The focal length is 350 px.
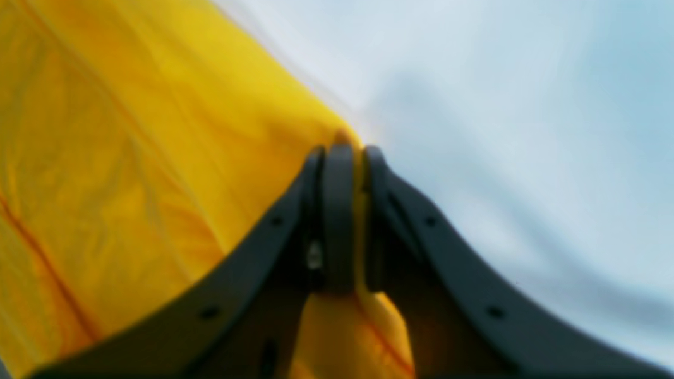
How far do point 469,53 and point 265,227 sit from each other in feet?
0.34

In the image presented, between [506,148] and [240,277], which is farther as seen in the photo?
[506,148]

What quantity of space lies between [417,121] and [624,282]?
0.10 m

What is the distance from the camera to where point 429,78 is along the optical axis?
0.445 ft

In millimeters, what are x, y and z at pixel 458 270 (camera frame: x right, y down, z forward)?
(24, 16, 67)

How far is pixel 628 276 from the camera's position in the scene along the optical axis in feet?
0.40

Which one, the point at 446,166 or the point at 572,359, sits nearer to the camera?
the point at 572,359

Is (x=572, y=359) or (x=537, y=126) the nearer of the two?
(x=572, y=359)

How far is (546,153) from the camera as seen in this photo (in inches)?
4.98

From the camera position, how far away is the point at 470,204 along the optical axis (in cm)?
13.6

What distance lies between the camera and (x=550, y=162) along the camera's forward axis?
127mm

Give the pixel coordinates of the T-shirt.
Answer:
(108,119)

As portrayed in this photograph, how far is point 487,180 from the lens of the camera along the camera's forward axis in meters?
0.13

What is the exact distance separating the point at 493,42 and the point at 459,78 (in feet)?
0.06

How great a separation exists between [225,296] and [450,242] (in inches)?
1.84

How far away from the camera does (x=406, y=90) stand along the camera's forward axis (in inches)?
5.46

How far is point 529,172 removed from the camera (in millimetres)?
129

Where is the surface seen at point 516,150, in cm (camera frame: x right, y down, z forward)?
(6.9, -1.5, 13.0)
